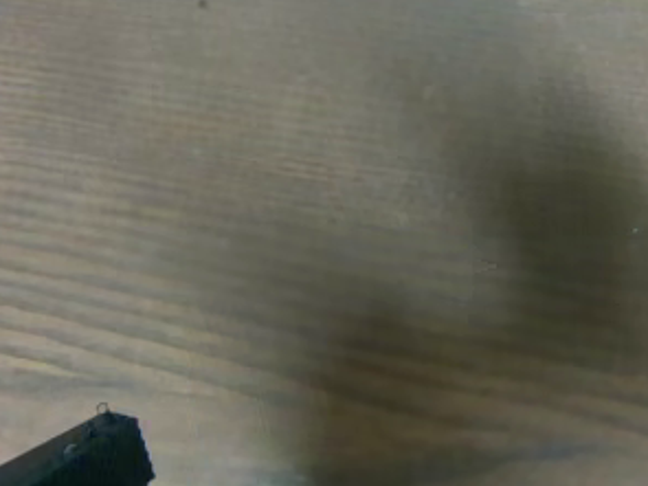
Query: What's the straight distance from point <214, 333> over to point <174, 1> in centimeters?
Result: 13.8
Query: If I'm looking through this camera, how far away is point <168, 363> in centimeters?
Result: 24.4
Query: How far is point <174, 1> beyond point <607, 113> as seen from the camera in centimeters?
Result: 4.9
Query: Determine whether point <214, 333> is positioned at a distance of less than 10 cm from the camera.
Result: No
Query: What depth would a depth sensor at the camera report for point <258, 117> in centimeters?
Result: 27.1
